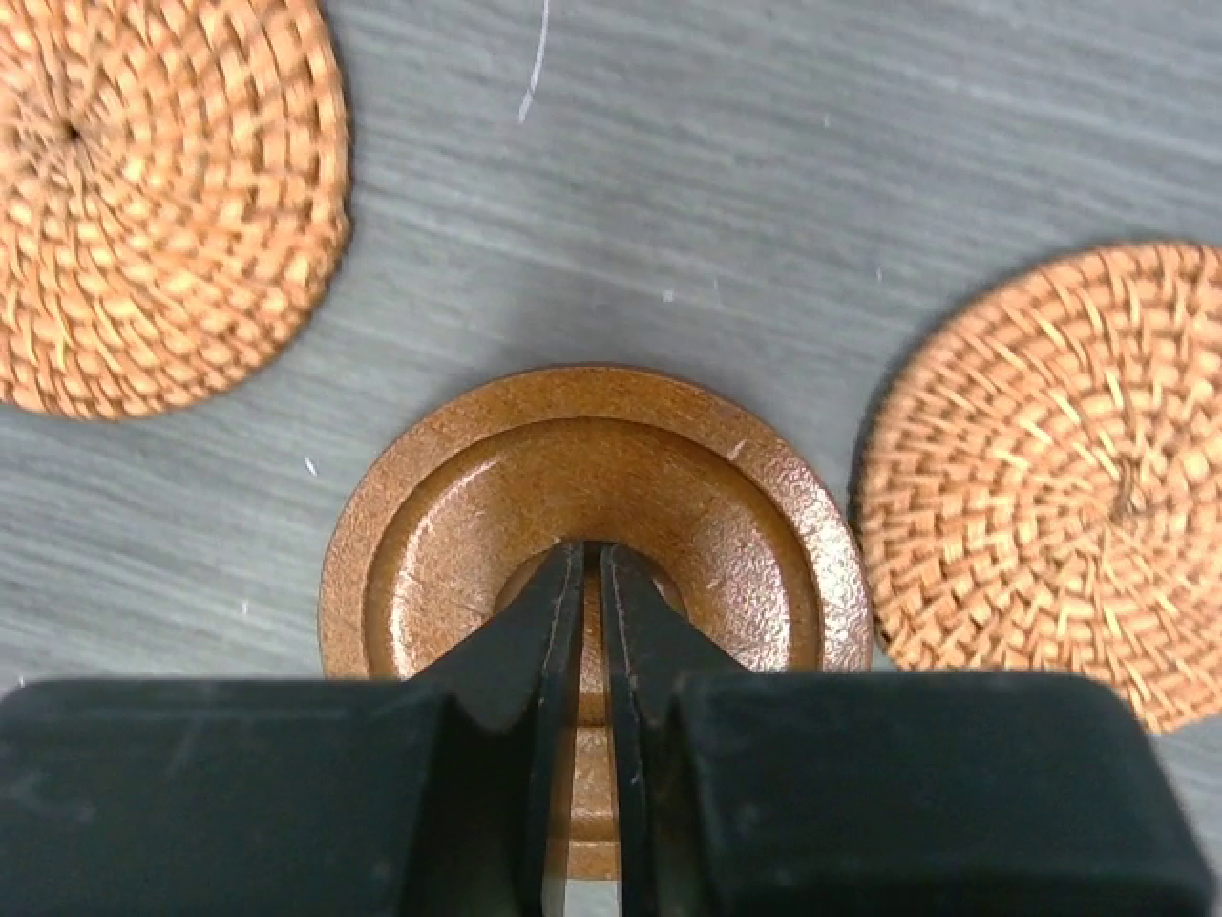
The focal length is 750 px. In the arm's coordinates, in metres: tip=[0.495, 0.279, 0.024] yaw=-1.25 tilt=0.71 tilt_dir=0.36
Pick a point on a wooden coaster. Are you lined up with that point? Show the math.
Wooden coaster: pixel (596, 453)
Spot straight below the gripper: (589, 557)
Offset right in the picture ≈ 0.002 m
Offset up in the picture ≈ 0.022 m
Picture right, in the arm's axes = (cos(yaw), sin(yaw)) = (cos(-1.25), sin(-1.25)) = (0.315, -0.949)
Picture up, in the arm's axes = (-sin(yaw), cos(yaw)) = (0.949, 0.315)
Move = offset right × picture right + offset up × picture up = 0.002 × (0.315, -0.949) + 0.022 × (0.949, 0.315) = (0.022, 0.005) m
Goal = tip + move = (0.495, 0.279) + (0.022, 0.005) = (0.517, 0.284) m
Distance to move = √(0.022² + 0.005²) = 0.023 m
Lined up (within 0.02 m)? 0.023 ≥ 0.02, so no
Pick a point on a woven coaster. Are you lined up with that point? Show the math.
Woven coaster: pixel (176, 128)
Spot straight below the gripper: (589, 557)
Offset right in the picture ≈ -0.076 m
Offset up in the picture ≈ 0.082 m
Picture right, in the arm's axes = (cos(yaw), sin(yaw)) = (cos(-1.25), sin(-1.25)) = (0.315, -0.949)
Picture up, in the arm's axes = (-sin(yaw), cos(yaw)) = (0.949, 0.315)
Move = offset right × picture right + offset up × picture up = -0.076 × (0.315, -0.949) + 0.082 × (0.949, 0.315) = (0.054, 0.098) m
Goal = tip + move = (0.495, 0.279) + (0.054, 0.098) = (0.549, 0.377) m
Distance to move = √(0.054² + 0.098²) = 0.112 m
Lined up (within 0.02 m)? 0.112 ≥ 0.02, so no
